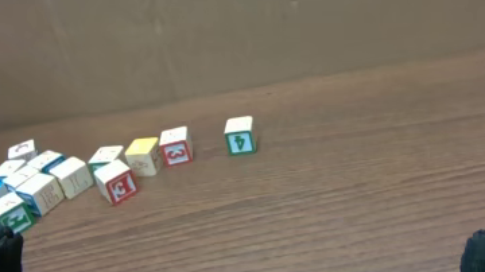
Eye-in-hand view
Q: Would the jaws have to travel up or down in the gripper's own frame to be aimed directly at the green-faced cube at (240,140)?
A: It's down in the gripper's frame.
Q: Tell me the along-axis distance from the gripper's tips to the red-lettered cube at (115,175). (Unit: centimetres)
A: 29.1 cm forward.
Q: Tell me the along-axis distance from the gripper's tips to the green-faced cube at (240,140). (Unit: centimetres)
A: 34.0 cm forward.
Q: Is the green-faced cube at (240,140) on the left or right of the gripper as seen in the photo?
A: Left, no doubt.
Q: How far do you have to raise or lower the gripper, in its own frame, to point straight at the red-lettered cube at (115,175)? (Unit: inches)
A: The gripper should go 7.4 in down.
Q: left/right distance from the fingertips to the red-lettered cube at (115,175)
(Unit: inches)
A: About 5.5 in to the left, I think.
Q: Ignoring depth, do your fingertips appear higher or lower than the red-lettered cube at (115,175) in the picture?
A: The fingertips are lower in the picture.
